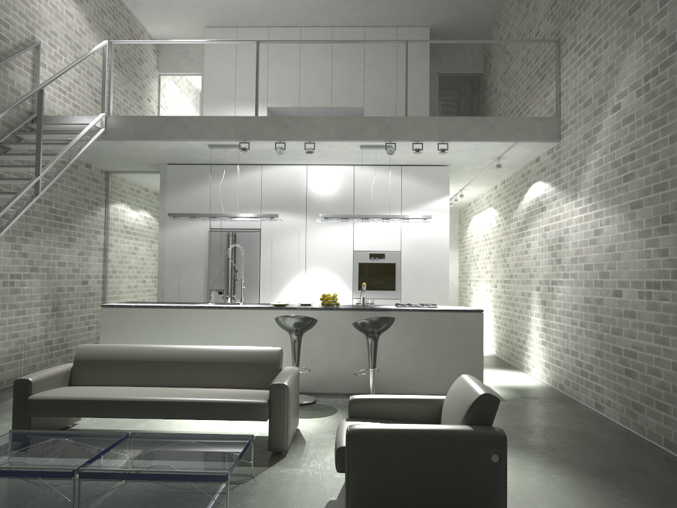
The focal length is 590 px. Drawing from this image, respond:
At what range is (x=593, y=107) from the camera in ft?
20.0

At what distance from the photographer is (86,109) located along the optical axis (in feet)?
28.7

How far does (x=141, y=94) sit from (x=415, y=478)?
9.80 m

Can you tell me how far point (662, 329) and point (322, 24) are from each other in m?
8.36

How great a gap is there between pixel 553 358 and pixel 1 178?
21.3ft

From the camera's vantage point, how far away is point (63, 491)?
11.7 ft

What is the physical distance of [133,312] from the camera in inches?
266

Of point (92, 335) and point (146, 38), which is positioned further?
point (146, 38)

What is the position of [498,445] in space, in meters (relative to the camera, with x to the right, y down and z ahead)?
(0.82, 0.98, 3.01)

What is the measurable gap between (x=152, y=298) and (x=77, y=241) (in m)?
1.48

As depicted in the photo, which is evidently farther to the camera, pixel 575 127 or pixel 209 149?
pixel 209 149

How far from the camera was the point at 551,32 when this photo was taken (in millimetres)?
7450

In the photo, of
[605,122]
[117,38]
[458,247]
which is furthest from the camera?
[458,247]

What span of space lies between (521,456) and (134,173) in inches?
292

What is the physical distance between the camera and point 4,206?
17.3ft

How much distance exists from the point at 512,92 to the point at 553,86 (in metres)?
2.00

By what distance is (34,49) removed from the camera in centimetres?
734

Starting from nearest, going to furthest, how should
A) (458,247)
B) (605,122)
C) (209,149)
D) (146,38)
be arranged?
(605,122) < (209,149) < (146,38) < (458,247)

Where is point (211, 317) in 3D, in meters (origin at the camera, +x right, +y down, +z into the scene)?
(-1.46, 0.73, 6.74)

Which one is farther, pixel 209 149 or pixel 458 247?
pixel 458 247

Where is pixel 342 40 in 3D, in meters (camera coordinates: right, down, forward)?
(0.04, -2.63, 7.22)

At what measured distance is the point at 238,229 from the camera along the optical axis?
8796 millimetres

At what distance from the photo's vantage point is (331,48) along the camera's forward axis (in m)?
10.9
